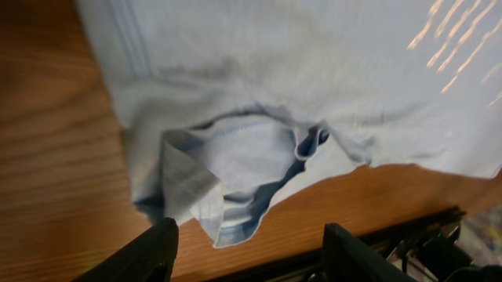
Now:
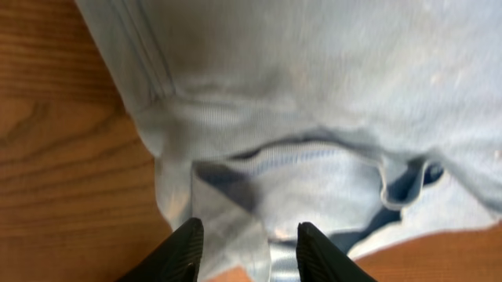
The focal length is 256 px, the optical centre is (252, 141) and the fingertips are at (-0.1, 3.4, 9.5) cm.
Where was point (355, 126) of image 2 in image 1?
[278, 104]
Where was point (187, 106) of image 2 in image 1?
[161, 86]
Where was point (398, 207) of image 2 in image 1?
[304, 159]
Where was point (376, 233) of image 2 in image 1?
[289, 181]
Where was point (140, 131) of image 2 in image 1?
[116, 106]
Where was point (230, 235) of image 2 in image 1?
[199, 192]
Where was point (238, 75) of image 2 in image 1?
[201, 62]
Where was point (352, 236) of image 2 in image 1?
[273, 186]
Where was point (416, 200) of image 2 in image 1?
[314, 154]
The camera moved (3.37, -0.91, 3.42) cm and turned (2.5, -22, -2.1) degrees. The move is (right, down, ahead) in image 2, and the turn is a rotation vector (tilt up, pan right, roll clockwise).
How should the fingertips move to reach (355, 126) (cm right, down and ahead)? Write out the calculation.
Match in image 1: (278, 104)
Lens distortion: small
With the camera's turn undone = (278, 104) rotated by (-2.5, 22, 2.1) degrees = (388, 115)
Shift in x = 388 - 355 = 33 px
Pixels from centre = 388 - 252 = 136 px
Depth = (focal length * move right - pixels from centre * move ahead) / shift = (256 * 3.37 - 136 * 3.42) / 33 = (862.72 - 465.12) / 33 = 397.6 / 33 = 12.0 cm
Right of the camera = (x - centre x) * depth / focal length = (355 - 252) * 12.0 / 256 = 4.8 cm
Down from the camera = (y - centre y) * depth / focal length = (126 - 141) * 12.0 / 256 = -0.7 cm
From the fingertips = (right, down, depth) - fingertips = (4.8, -0.7, 12.0) - (-0.1, 3.4, 9.5) = (4.9, -4.1, 2.5) cm
Between the fingers? no
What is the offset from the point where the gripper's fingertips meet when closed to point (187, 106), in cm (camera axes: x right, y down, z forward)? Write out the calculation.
Match in image 1: (161, 86)
Lens distortion: small
With the camera's turn undone = (161, 86) rotated by (-2.5, 22, 2.1) degrees = (265, 99)
Shift in x = 265 - 187 = 78 px
Pixels from centre = 265 - 252 = 13 px
Depth = (focal length * move right - pixels from centre * move ahead) / shift = (256 * 3.37 - 13 * 3.42) / 78 = (862.72 - 44.46) / 78 = 818.26 / 78 = 10.5 cm
Right of the camera = (x - centre x) * depth / focal length = (187 - 252) * 10.5 / 256 = -2.7 cm
Down from the camera = (y - centre y) * depth / focal length = (106 - 141) * 10.5 / 256 = -1.4 cm
From the fingertips = (right, down, depth) - fingertips = (-2.7, -1.4, 10.5) - (-0.1, 3.4, 9.5) = (-2.6, -4.8, 1.0) cm
Between the fingers? no
